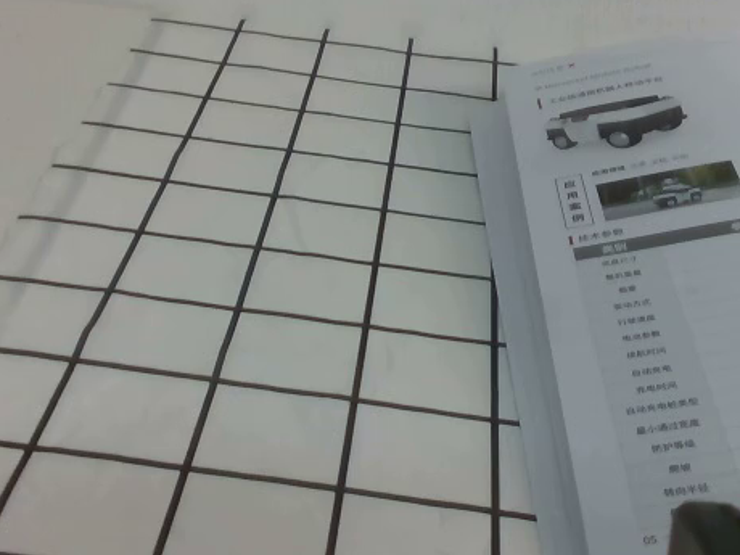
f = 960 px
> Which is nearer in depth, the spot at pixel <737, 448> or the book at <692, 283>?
The spot at pixel <737, 448>.
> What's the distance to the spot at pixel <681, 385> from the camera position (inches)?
Approx. 12.3 in.
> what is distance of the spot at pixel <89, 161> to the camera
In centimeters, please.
Approx. 46.3 cm.
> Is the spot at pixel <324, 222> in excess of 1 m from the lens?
Nope.
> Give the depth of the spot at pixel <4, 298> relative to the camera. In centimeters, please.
Approx. 38.0 cm.
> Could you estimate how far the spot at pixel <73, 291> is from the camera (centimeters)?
Approx. 38.5 cm.
